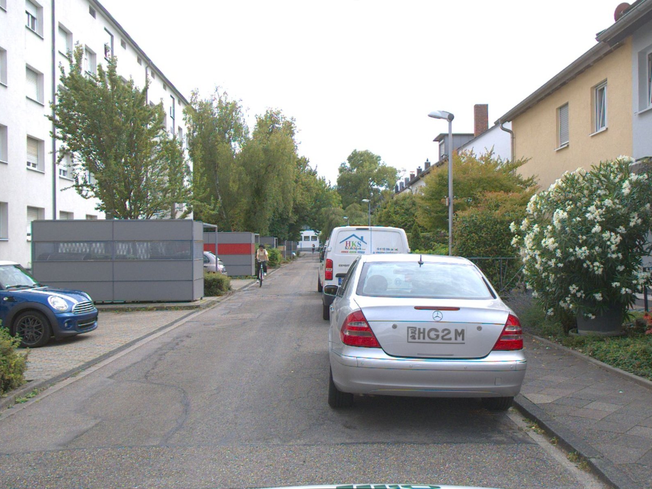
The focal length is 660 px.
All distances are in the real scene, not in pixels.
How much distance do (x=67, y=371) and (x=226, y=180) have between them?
137ft

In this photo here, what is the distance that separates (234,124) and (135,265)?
31623mm

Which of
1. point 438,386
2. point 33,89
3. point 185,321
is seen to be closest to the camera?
point 438,386

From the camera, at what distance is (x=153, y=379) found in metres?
8.00

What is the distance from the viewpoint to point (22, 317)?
1143 centimetres

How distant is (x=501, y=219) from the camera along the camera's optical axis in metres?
14.9

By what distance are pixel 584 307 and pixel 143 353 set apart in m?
6.59

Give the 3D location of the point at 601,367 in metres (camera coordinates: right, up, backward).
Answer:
(3.28, -1.40, -7.71)

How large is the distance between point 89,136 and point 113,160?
7.70ft

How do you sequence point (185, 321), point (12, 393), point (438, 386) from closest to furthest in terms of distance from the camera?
point (438, 386), point (12, 393), point (185, 321)

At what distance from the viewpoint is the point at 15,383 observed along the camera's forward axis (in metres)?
7.19

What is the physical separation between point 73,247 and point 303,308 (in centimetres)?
717

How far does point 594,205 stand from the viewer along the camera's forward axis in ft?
29.9

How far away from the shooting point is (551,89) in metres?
19.2

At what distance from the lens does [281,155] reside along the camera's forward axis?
4841 cm

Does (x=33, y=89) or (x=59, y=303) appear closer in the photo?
(x=59, y=303)

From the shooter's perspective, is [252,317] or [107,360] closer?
[107,360]

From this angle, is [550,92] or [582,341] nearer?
[582,341]

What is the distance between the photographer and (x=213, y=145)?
164 feet

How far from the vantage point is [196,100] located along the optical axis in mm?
50843

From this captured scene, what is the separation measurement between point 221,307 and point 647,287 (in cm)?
1150

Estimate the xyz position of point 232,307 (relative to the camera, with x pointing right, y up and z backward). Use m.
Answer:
(-2.56, -1.64, -18.06)

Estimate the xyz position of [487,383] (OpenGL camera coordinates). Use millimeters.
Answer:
(1327, -1086, -5347)
